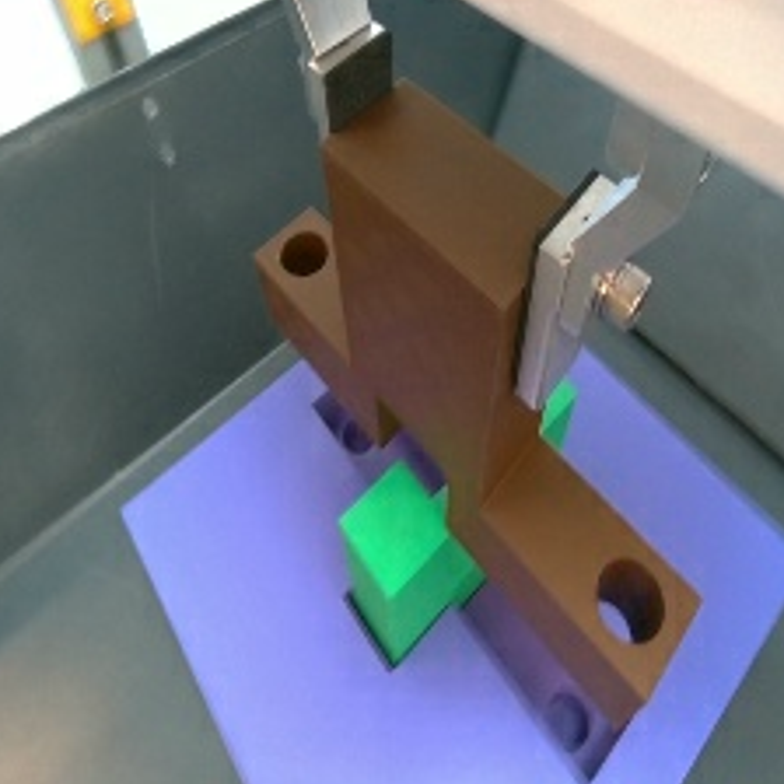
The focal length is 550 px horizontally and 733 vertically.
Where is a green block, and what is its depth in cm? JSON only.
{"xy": [404, 544], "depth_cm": 19.5}
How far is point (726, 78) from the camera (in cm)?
6.4
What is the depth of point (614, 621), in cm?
23.4
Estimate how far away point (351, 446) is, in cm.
31.1
